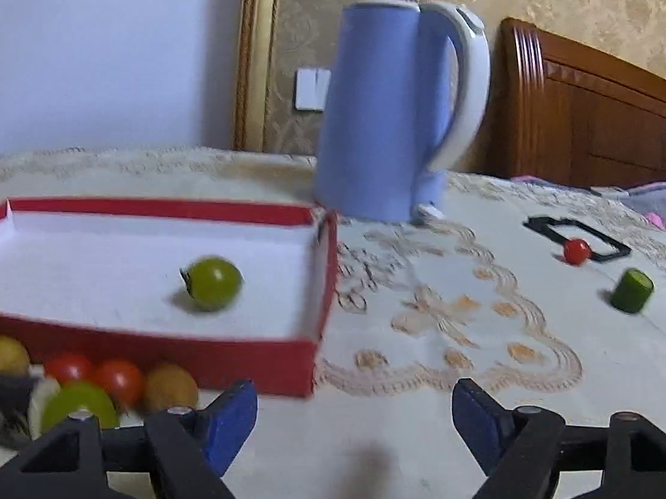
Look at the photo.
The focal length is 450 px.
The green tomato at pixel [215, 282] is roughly 34 mm across.
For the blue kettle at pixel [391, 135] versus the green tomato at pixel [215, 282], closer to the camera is the green tomato.
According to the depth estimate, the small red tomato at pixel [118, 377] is 180 mm from the camera.
